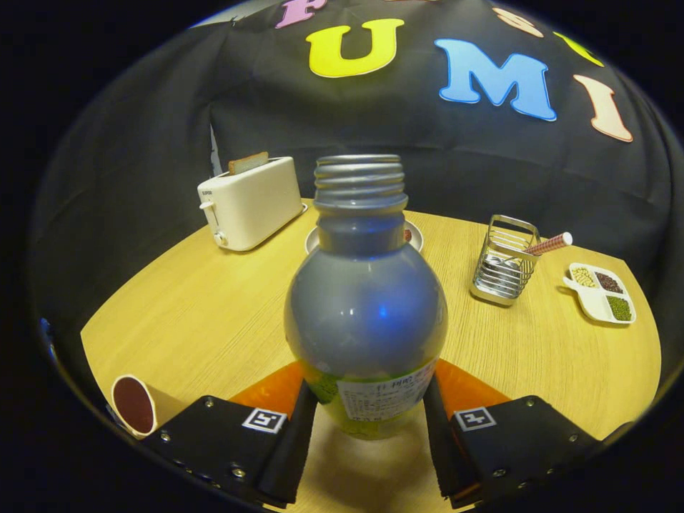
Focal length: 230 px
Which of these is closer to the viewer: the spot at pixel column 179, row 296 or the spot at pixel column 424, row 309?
The spot at pixel column 424, row 309.

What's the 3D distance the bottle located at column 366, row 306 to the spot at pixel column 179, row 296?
Around 0.450 meters.

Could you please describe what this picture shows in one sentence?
A black gripper with orange inner parts holds a grey bottle without a cap above a wooden table, with a white toaster, a wire basket, a cup and a divided white dish around it, and colourful letters on a black cloth behind.

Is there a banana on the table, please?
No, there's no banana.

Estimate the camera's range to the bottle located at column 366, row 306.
Around 0.069 meters.

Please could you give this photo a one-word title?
Bottle

